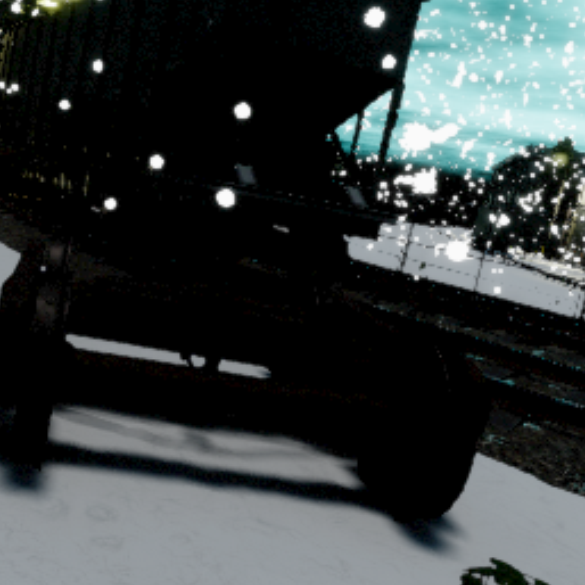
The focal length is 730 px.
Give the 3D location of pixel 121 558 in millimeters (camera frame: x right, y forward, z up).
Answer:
(-723, 2977, -1093)

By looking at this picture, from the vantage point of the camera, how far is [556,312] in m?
17.8

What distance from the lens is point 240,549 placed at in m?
3.33

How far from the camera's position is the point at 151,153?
9680mm

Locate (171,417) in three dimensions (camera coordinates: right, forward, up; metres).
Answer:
(-0.83, 4.81, -0.82)

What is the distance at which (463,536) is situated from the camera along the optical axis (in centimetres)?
420

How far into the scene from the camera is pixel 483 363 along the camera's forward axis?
30.0 ft

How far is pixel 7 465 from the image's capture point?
3.47 metres

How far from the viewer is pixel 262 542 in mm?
3456

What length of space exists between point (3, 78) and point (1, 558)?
57.6ft

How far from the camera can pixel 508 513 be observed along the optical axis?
4.74 metres

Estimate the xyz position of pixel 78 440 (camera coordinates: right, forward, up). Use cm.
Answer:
(-123, 402, -84)

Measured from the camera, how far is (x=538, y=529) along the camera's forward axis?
4.61m
